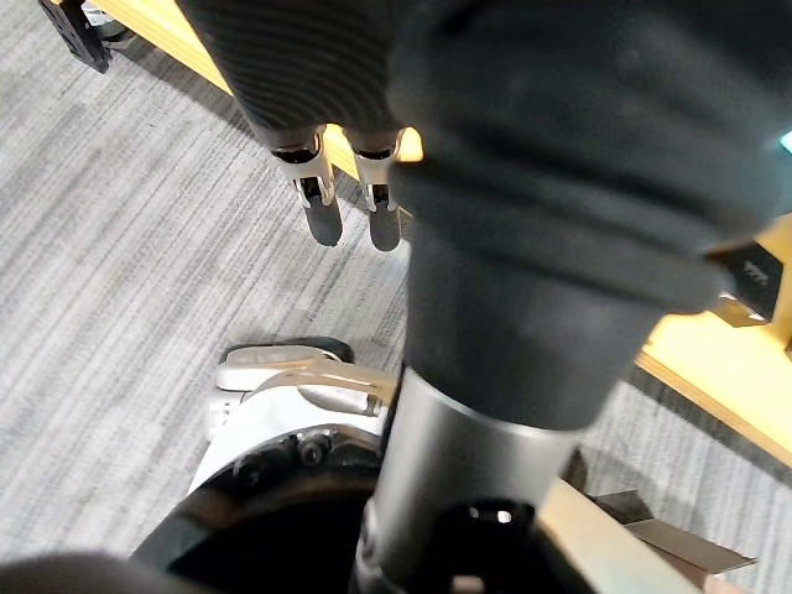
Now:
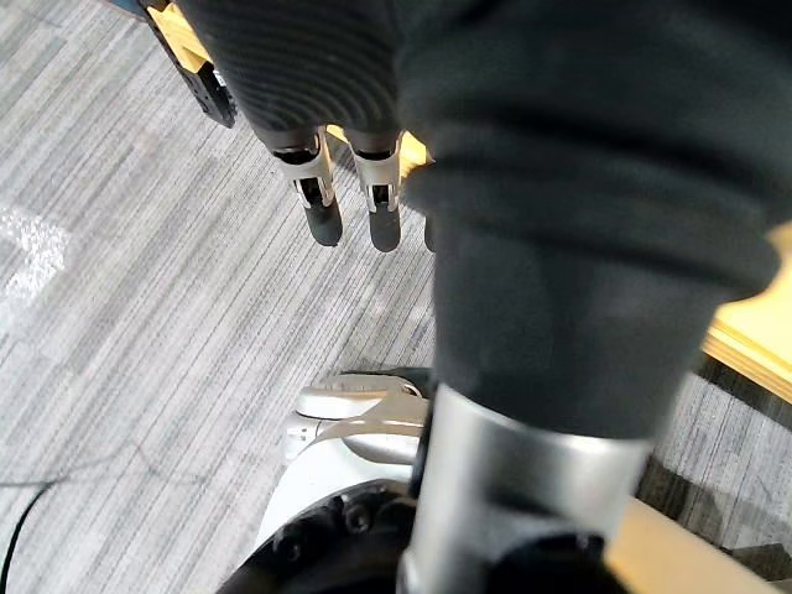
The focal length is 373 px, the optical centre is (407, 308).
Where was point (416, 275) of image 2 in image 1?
[313, 245]
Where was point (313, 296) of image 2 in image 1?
[198, 262]
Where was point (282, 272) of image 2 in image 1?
[161, 234]
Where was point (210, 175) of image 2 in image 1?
[77, 122]
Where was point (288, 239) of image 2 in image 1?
[170, 198]
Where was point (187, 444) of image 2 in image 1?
[43, 423]
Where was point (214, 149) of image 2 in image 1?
[83, 94]
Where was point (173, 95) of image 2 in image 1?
[35, 31]
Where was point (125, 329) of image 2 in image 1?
out of view
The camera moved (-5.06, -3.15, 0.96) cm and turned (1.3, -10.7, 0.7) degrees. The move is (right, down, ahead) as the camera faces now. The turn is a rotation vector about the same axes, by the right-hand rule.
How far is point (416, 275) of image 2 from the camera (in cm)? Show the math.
Same point in image 1: (313, 245)
Lens distortion: small
With the camera's turn undone = (313, 245) rotated by (-1.3, 10.7, -0.7) degrees = (384, 256)
Disparity in x = 384 − 416 = -32 px
Pixels from centre = 384 − 407 = -23 px
Depth = (focal length × move right − pixels from centre × move ahead) / disparity = (373 × (-5.06) − (-23) × 0.96) / (-32) = (-1887.38 − (-22.08)) / (-32) = -1865.3 / (-32) = 58.3 cm
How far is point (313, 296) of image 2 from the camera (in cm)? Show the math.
Same point in image 1: (198, 262)
Lens distortion: small
With the camera's turn undone = (198, 262) rotated by (-1.3, 10.7, -0.7) degrees = (282, 276)
Disparity in x = 282 − 313 = -31 px
Pixels from centre = 282 − 407 = -125 px
Depth = (focal length × move right − pixels from centre × move ahead) / disparity = (373 × (-5.06) − (-125) × 0.96) / (-31) = (-1887.38 − (-120)) / (-31) = -1767.38 / (-31) = 57.0 cm
